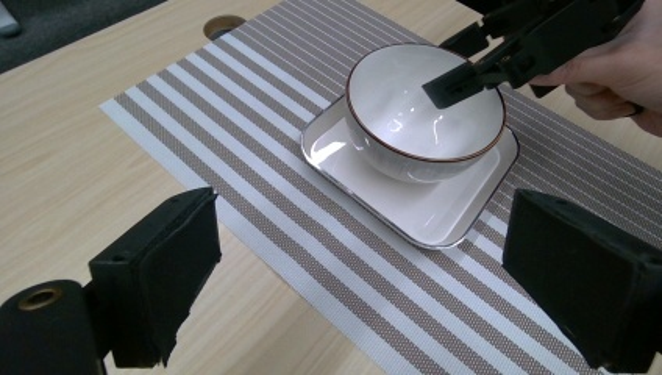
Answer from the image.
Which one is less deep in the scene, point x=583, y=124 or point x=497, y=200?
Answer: Point x=497, y=200.
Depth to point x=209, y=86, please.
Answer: 32.5 centimeters.
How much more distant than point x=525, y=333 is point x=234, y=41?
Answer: 12.7 centimeters.
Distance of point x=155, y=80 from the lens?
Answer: 32.4 centimeters.
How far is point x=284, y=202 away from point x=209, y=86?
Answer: 14.6 centimeters.
